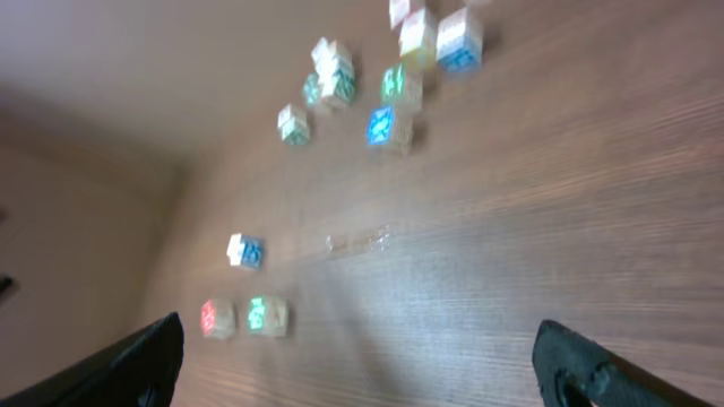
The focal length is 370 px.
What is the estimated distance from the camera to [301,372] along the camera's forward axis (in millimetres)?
351

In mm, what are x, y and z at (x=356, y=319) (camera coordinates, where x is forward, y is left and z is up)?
(325, 2, -104)

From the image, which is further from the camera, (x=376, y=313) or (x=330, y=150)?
(x=330, y=150)

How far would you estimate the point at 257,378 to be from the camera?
40.2 centimetres

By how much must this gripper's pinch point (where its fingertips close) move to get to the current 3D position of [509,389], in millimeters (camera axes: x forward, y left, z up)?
(118, -88, -75)

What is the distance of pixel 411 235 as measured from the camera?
317mm

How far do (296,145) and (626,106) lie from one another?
0.41 m

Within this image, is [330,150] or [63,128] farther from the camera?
[63,128]

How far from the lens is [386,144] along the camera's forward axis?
0.35 metres

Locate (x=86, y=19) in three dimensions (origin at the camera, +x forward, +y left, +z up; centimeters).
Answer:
(60.9, 45.6, 30.6)

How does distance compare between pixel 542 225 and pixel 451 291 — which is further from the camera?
pixel 451 291

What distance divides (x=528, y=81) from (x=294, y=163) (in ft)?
1.12

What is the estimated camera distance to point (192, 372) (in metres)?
0.52

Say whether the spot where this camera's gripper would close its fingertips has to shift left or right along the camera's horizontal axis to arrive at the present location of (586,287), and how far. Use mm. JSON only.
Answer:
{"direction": "right", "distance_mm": 128}

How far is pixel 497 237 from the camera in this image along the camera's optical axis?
25.6cm

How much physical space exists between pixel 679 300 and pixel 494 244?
102mm

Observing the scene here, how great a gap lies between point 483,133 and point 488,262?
0.11 metres

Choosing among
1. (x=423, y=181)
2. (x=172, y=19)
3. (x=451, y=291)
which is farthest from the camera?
(x=172, y=19)

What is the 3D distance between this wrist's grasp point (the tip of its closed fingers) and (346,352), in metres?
0.24

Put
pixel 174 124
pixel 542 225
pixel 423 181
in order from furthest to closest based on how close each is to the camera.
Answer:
pixel 174 124
pixel 423 181
pixel 542 225

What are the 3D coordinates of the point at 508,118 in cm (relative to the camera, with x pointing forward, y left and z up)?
(28.9, -11.8, 6.7)

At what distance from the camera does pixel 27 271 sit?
30.83 inches

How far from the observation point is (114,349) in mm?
73

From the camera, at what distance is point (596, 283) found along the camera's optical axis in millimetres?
201

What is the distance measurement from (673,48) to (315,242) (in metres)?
0.34

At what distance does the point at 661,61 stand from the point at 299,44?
519mm

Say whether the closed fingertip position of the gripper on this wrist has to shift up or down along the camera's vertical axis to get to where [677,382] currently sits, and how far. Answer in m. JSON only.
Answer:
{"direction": "down", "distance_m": 0.046}
